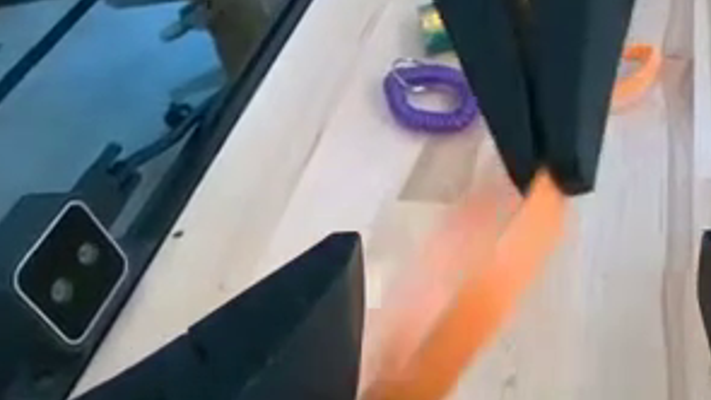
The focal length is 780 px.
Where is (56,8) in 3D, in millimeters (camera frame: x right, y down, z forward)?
(-887, -584, 2461)

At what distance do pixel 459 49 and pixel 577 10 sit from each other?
0.017 metres

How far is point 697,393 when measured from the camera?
24.6 centimetres

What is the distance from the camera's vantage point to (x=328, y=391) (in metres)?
0.089

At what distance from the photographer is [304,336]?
0.259 feet

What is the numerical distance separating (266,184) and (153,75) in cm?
176.1

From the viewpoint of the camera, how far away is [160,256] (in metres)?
0.361

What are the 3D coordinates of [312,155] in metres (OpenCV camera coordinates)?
(-0.019, -0.022, 0.380)

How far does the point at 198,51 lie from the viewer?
6.791 ft

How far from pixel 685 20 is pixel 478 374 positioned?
0.223 metres

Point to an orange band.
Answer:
[459,304]

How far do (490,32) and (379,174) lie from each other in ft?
0.827

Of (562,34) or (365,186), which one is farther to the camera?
(365,186)

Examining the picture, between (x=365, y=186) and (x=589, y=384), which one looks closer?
(x=589, y=384)

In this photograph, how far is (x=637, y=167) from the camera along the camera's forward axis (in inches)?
12.54

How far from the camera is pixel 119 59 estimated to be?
7.048 feet

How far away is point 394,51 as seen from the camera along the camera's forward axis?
0.422m

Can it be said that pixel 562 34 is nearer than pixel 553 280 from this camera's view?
Yes
